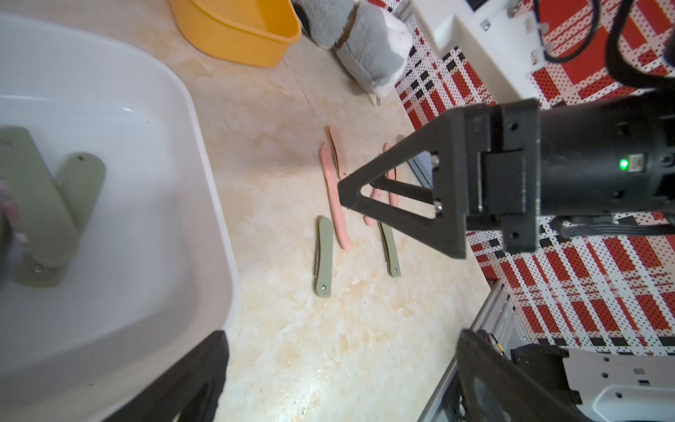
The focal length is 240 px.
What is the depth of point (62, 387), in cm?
15.4
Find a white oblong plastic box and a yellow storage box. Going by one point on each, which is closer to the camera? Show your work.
White oblong plastic box: pixel (92, 336), depth ~ 17.0 cm
Yellow storage box: pixel (242, 31), depth ~ 29.4 cm
Depths: 17.0 < 29.4
Answer: white oblong plastic box
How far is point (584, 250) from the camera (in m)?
0.512
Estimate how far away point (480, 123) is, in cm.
10.3
